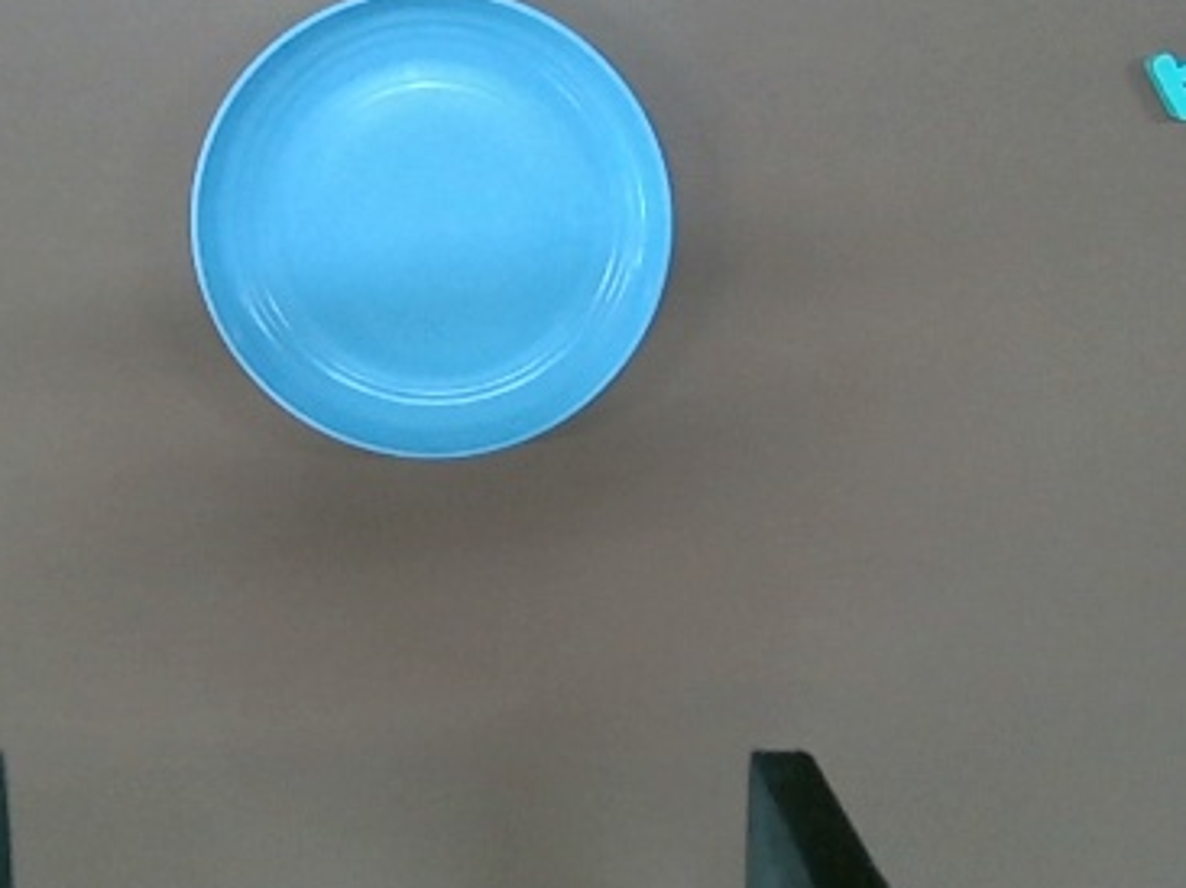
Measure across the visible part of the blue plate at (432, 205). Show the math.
Actual span: about 19.6 cm
Opposite edges: (192, 222), (669, 222)
Apparent span = 669 - 192 = 477 px
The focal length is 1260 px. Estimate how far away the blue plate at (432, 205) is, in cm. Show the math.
Distance = focal length * actual span / apparent span = 1260 * 19.6 / 477 = 51.8 cm
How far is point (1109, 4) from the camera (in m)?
0.520
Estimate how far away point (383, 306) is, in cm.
54.3
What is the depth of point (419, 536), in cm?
57.4
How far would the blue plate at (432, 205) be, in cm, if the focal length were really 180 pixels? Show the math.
Distance = focal length * actual span / apparent span = 180 * 19.6 / 477 = 7.4 cm
